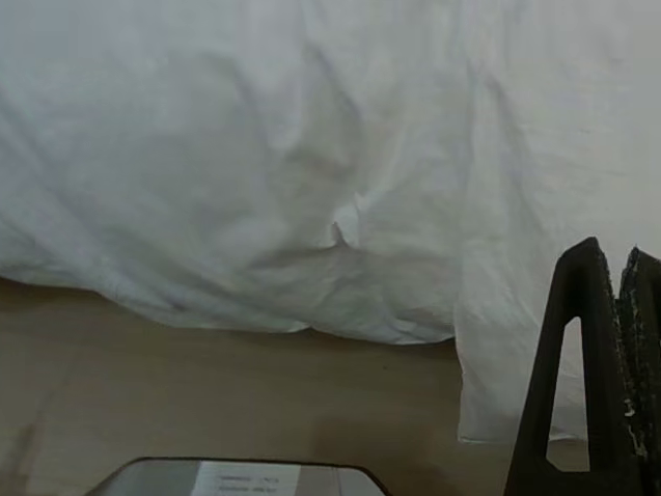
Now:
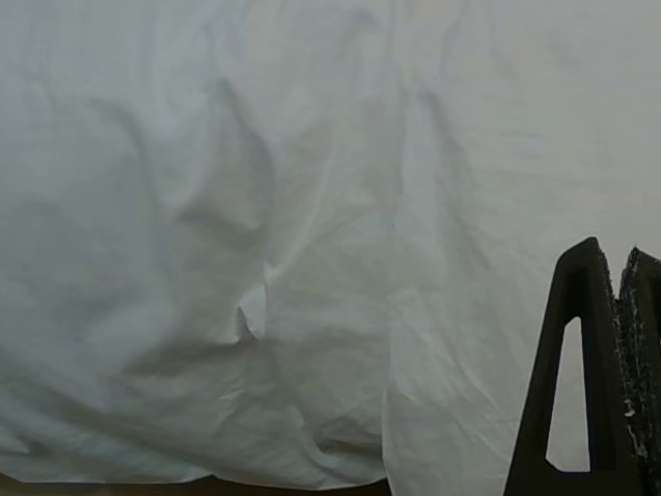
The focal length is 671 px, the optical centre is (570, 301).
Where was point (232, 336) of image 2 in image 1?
[330, 241]
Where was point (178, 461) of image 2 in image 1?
[286, 318]
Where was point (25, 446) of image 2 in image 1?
[169, 305]
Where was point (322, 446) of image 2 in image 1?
[400, 317]
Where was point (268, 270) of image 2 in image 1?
[358, 197]
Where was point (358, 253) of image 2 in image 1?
[433, 197]
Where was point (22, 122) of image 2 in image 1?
[145, 68]
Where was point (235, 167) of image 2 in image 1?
[328, 118]
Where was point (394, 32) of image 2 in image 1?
[460, 6]
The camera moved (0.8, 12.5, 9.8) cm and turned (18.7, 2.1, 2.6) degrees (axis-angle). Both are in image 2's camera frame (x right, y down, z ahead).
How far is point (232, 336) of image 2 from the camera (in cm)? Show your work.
In image 1: (330, 241)
Lens distortion: small
Without the rotation = (330, 241) rotated by (-18.7, -2.1, -2.6) degrees = (297, 476)
Disparity in y = 476 - 336 = 140 px
Pixels from centre = 476 - 301 = 175 px
Depth = (focal length * move down - pixels from centre * move ahead) / disparity = (671 * 12.5 - 175 * 9.8) / 140 = (8387.5 - 1715) / 140 = 6672.5 / 140 = 47.7 cm
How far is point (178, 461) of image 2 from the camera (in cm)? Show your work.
In image 1: (286, 318)
Lens distortion: small
Without the rotation = (286, 318) rotated by (-18.7, -2.1, -2.6) degrees = (242, 565)
Disparity in y = 565 - 461 = 104 px
Pixels from centre = 565 - 301 = 264 px
Depth = (focal length * move down - pixels from centre * move ahead) / disparity = (671 * 12.5 - 264 * 9.8) / 104 = (8387.5 - 2587.2) / 104 = 5800.3 / 104 = 55.8 cm
